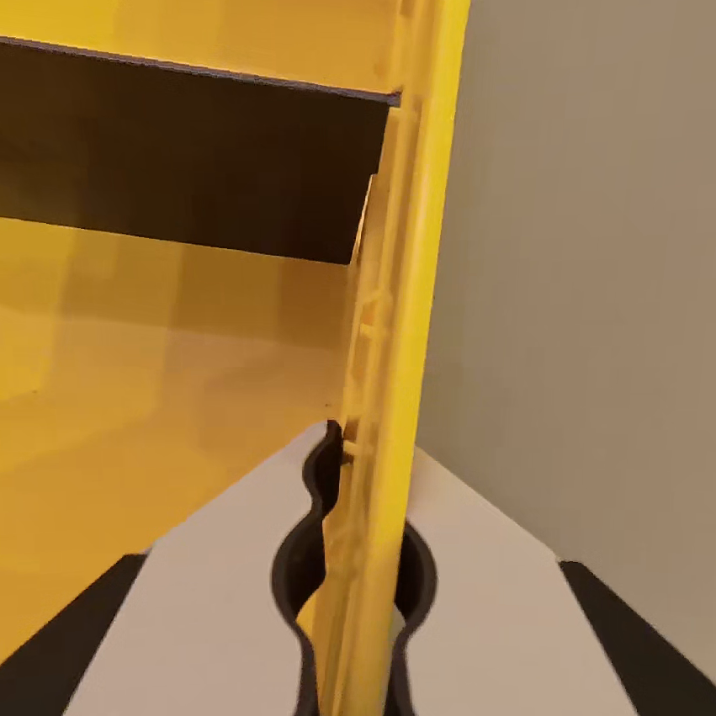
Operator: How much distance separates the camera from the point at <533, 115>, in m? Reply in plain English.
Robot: That's 0.243 m.
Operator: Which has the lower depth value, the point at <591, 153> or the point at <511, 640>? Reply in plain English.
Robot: The point at <511, 640>, it seems.
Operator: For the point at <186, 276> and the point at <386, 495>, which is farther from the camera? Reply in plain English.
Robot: The point at <186, 276> is the more distant one.
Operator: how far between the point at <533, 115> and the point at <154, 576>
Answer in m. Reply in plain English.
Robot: 0.206 m
